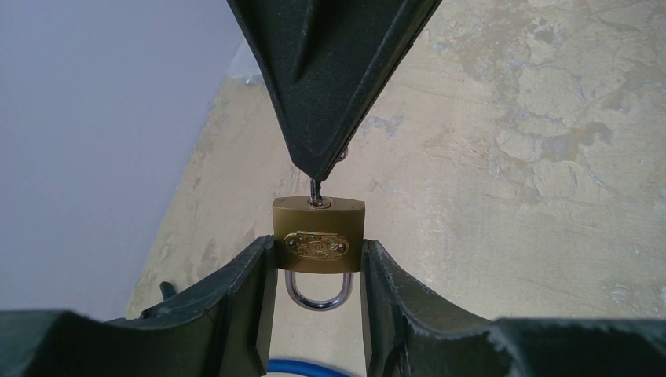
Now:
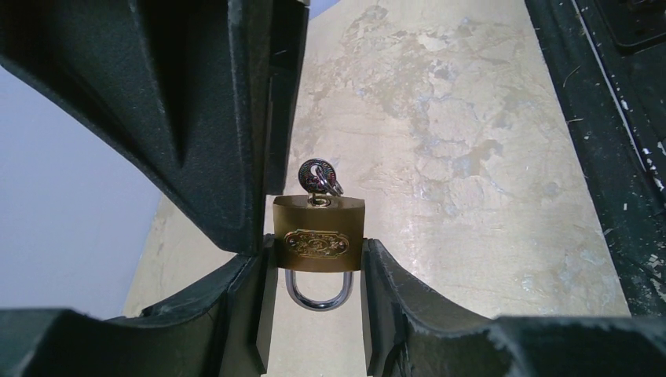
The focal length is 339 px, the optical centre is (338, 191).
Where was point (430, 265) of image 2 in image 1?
[497, 252]
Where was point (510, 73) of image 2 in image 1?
[640, 44]
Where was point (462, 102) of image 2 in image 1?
[565, 73]
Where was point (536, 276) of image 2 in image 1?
[631, 288]
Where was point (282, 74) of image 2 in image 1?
moved
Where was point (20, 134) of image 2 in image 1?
[72, 44]
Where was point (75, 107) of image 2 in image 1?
moved
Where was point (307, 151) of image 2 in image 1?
hidden
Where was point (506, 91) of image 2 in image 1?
[630, 66]
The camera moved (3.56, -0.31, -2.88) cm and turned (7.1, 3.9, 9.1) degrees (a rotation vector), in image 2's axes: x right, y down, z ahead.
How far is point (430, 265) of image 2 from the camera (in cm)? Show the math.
Match in image 1: (497, 252)
Lens distortion: small
Corrected for the turn = (497, 252) rotated by (-7.1, -3.9, -9.1) degrees = (484, 269)
Disparity in x = 484 - 430 = 54 px
Pixels from centre = 484 - 338 = 146 px
Depth = (focal length * move right - pixels from centre * move ahead) / disparity = (339 * 3.56 - 146 * (-2.88)) / 54 = (1206.84 - (-420.48)) / 54 = 1627.32 / 54 = 30.1 cm
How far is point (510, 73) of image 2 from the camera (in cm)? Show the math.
Match in image 1: (640, 44)
Lens distortion: small
Corrected for the turn = (640, 44) rotated by (-7.1, -3.9, -9.1) degrees = (567, 59)
Disparity in x = 567 - 510 = 57 px
Pixels from centre = 567 - 338 = 229 px
Depth = (focal length * move right - pixels from centre * move ahead) / disparity = (339 * 3.56 - 229 * (-2.88)) / 57 = (1206.84 - (-659.52)) / 57 = 1866.36 / 57 = 32.7 cm
